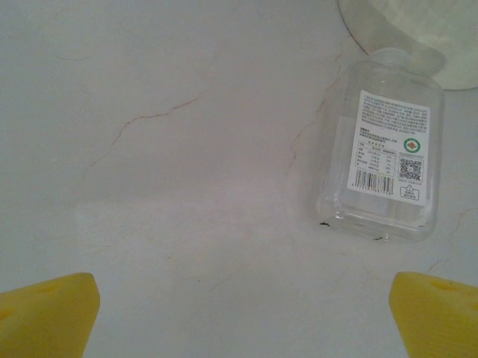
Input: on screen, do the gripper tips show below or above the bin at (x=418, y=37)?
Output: Below.
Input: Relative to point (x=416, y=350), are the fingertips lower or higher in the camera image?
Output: Higher.
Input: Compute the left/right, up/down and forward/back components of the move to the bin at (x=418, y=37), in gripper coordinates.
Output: Right: 151 mm, then up: 73 mm, then forward: 210 mm.
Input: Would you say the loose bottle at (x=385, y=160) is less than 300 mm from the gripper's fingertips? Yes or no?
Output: Yes.
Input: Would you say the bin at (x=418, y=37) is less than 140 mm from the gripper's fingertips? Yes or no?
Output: No.
